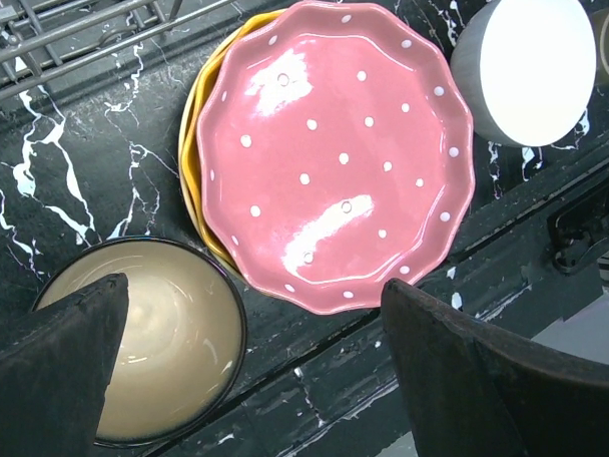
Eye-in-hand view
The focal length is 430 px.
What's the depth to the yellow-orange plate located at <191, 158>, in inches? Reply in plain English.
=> The yellow-orange plate located at <191, 158> appears at a camera distance of 10in.
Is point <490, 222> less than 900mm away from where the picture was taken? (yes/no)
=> yes
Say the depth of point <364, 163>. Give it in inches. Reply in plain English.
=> In this image, the depth of point <364, 163> is roughly 12in.
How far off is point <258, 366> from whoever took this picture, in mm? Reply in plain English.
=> In camera coordinates, point <258, 366> has a depth of 342mm.
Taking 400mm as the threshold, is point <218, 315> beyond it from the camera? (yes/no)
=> no
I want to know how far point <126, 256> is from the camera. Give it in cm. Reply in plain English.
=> In camera coordinates, point <126, 256> has a depth of 23cm.
